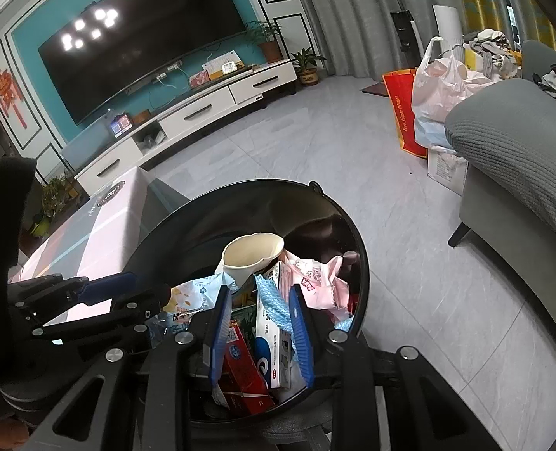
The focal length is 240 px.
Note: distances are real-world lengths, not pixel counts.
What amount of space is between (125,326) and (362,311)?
127mm

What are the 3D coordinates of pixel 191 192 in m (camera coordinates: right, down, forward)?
(-0.460, -0.176, 1.211)

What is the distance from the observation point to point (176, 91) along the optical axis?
1678 mm

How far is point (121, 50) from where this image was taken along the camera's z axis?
1222mm

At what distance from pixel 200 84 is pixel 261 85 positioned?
0.533 metres

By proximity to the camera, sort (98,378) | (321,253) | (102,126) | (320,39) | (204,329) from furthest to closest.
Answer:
(320,39), (102,126), (321,253), (204,329), (98,378)

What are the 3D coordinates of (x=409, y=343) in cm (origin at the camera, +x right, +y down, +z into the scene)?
(30.1, 26.1, 43.3)

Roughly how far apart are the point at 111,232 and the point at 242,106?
5.791ft

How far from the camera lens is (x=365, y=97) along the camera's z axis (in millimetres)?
1482

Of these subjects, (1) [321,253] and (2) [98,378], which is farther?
(1) [321,253]

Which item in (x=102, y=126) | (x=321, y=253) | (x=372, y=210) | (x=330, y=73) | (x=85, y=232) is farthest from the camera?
(x=330, y=73)

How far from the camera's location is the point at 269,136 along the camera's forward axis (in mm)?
1402

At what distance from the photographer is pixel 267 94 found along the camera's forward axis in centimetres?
187.1

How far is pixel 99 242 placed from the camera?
0.293m

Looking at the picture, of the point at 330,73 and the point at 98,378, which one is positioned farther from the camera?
the point at 330,73

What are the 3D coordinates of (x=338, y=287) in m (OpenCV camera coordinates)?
(0.048, 0.049, 0.180)

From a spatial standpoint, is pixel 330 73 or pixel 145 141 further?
pixel 330 73

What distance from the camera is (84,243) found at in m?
0.315

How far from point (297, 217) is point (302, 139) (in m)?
1.104

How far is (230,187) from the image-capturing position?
0.811ft

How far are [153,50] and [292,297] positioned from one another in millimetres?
2170

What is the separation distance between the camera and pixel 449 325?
0.419m

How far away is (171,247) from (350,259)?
0.190 metres
